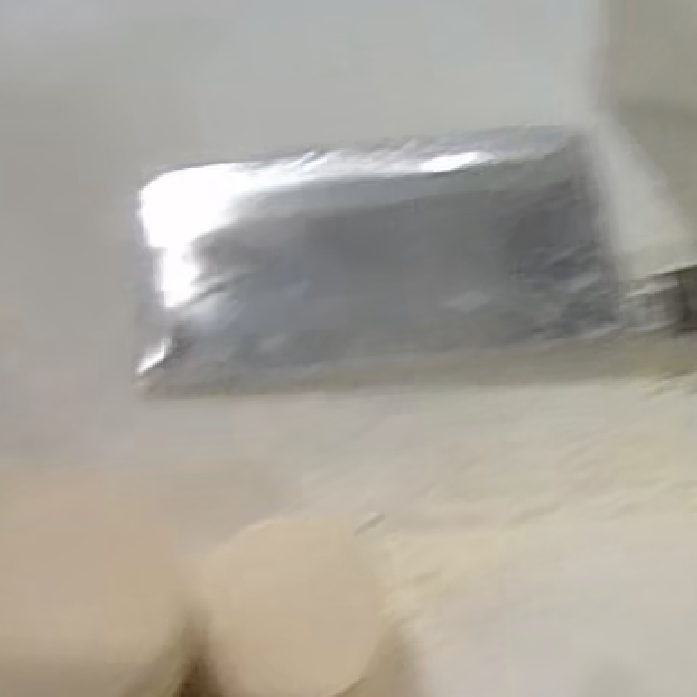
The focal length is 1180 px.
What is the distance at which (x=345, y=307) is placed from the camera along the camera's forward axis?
1.646 feet

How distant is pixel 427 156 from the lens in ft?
1.76

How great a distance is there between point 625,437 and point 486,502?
2.51 inches

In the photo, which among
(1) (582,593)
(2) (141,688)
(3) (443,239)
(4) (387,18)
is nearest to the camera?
(2) (141,688)

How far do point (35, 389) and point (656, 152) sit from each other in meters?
0.29

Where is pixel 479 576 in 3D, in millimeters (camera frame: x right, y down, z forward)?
(50, 86, 449)

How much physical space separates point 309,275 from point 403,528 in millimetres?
118

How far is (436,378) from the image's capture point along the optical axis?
1.604 feet

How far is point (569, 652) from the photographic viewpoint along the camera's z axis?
0.44m

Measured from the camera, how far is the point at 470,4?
0.62m

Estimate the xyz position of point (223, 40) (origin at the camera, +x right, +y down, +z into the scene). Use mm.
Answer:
(-62, -153, 587)

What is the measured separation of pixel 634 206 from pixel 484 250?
72mm

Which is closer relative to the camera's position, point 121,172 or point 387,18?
point 121,172

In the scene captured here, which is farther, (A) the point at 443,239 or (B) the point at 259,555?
(A) the point at 443,239

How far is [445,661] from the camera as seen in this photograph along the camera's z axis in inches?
17.05

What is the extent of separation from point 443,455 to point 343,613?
0.08 m

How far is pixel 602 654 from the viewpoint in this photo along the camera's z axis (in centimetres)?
43.8

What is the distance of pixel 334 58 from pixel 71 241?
0.577 ft

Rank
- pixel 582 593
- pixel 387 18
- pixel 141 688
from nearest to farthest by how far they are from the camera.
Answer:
pixel 141 688 < pixel 582 593 < pixel 387 18

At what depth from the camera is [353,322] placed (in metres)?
0.50

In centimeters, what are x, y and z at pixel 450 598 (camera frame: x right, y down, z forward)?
(3.8, 9.2, 44.3)

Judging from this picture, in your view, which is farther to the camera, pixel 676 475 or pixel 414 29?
pixel 414 29

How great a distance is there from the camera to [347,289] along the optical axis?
0.50m
